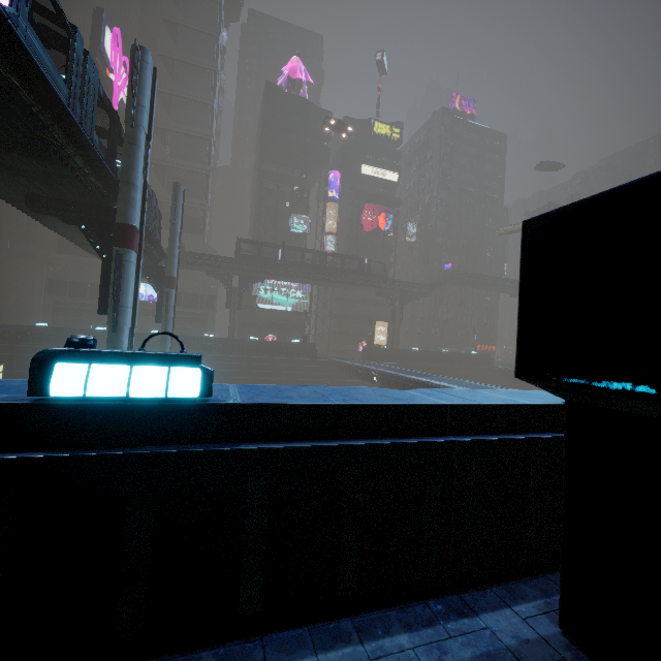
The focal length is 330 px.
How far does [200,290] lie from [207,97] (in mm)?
32936

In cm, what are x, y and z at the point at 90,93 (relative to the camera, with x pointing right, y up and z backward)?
(-875, 863, -1204)

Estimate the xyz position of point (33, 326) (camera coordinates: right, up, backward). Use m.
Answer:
(-33.21, 0.40, -36.97)

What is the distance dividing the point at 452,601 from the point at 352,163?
6538 cm

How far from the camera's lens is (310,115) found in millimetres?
57344

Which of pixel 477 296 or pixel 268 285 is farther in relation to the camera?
pixel 477 296

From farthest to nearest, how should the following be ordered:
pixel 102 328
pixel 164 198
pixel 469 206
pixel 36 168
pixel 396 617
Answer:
pixel 469 206 > pixel 164 198 > pixel 102 328 > pixel 36 168 > pixel 396 617

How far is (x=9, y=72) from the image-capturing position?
798 cm

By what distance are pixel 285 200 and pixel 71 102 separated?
4869cm

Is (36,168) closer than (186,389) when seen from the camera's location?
No

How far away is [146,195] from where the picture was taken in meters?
15.7

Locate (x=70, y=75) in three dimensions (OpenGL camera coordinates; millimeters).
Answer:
(-8381, 8215, -10664)

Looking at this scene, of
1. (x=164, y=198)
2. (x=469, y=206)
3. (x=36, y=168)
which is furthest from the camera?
(x=469, y=206)

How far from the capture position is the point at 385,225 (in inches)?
2362

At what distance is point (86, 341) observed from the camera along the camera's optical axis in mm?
2662

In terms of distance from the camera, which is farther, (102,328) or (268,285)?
(268,285)

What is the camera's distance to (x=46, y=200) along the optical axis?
1420 cm

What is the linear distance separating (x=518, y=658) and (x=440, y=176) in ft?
237

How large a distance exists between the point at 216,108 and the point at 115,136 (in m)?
61.4

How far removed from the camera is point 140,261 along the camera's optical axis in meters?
16.2

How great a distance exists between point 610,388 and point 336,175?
67.8 m

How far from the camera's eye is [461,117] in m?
70.1

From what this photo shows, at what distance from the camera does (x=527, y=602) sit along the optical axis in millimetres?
3498
